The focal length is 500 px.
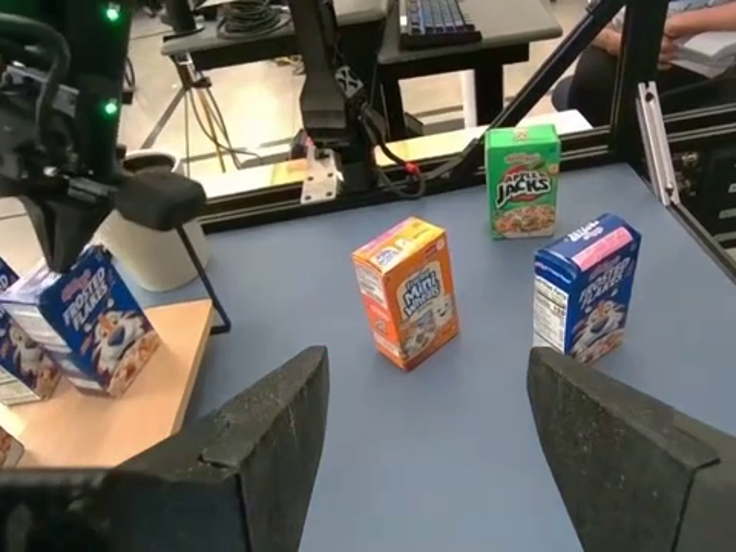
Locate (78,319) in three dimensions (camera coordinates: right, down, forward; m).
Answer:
(-0.232, 0.035, 0.404)

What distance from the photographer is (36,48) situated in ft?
0.954

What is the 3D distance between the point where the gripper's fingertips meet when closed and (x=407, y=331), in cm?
32.6

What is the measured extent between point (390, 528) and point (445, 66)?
0.854 meters

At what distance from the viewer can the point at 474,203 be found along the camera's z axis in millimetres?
642

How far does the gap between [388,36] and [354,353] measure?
0.761 meters

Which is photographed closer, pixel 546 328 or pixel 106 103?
pixel 106 103

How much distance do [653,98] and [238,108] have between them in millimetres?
3008

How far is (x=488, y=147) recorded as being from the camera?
50.8 cm

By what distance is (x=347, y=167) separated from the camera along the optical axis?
0.666 meters

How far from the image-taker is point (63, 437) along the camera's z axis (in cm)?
42.0

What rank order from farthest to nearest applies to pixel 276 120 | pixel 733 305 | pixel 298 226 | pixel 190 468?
pixel 276 120
pixel 298 226
pixel 733 305
pixel 190 468

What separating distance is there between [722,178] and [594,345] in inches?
16.99

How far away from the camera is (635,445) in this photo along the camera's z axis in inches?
2.63

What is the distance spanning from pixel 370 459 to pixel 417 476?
0.041m

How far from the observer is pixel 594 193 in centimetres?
61.1

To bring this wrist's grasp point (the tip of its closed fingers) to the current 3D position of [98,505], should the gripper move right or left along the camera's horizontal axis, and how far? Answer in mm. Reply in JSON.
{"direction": "left", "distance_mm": 33}

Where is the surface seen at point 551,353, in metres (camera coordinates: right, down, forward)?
(0.038, 0.016, 0.100)

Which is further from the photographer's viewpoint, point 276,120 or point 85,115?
point 276,120

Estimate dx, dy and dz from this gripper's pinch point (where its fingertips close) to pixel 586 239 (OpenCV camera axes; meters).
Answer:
(0.148, -0.047, 0.253)

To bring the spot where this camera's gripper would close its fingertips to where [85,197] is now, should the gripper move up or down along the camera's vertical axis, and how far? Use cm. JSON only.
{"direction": "up", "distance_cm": 7.4}

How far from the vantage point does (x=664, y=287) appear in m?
0.478

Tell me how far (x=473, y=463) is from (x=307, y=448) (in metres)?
0.330

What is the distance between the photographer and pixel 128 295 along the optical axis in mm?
461

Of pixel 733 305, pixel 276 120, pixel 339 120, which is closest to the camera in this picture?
pixel 733 305

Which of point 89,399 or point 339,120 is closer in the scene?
point 89,399

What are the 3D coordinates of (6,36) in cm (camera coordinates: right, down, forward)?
(-19.6, -13.1, 27.6)
